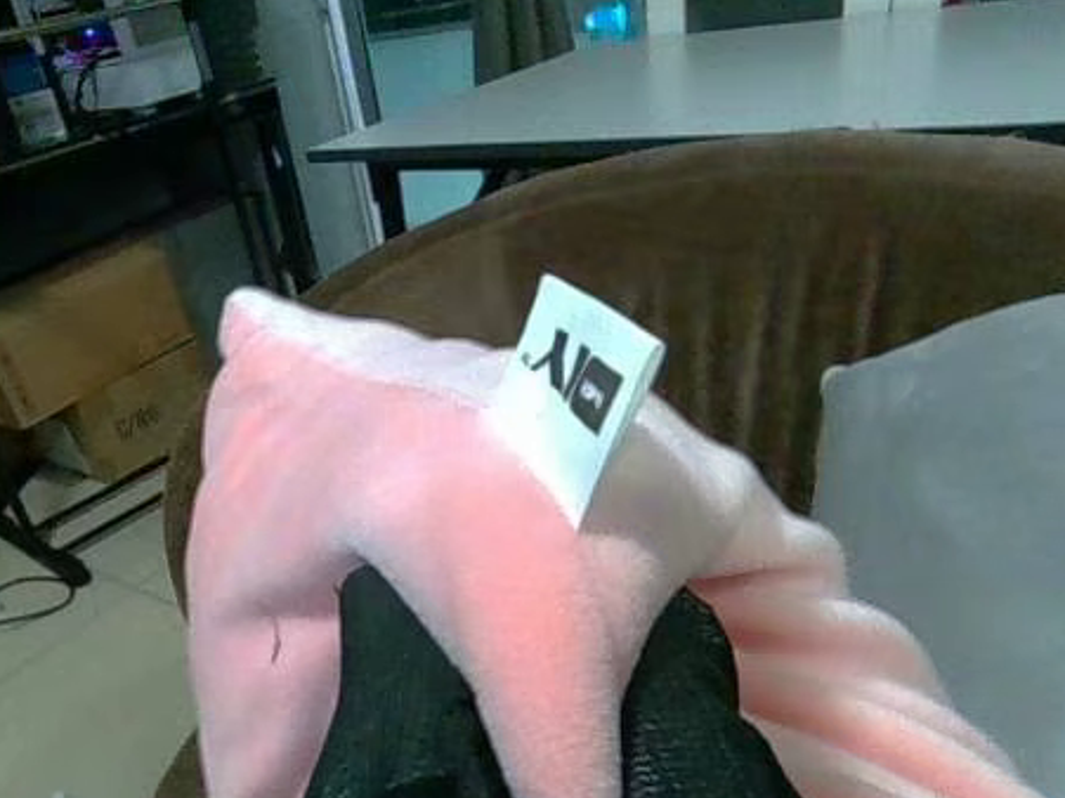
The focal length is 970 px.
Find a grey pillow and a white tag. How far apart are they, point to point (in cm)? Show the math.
Grey pillow: at (1004, 492), depth ≈ 44.7 cm
White tag: at (579, 374), depth ≈ 7.2 cm
Difference across the image ≈ 24.9 cm
Depth difference = 44.7 - 7.2 = 37.5 cm
Distance = sqrt(difference across the image^2 + depth difference^2) = sqrt(24.9^2 + 37.5^2) = 45.0 cm
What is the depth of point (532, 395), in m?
0.08
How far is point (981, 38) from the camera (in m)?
0.99
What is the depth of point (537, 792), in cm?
6.0
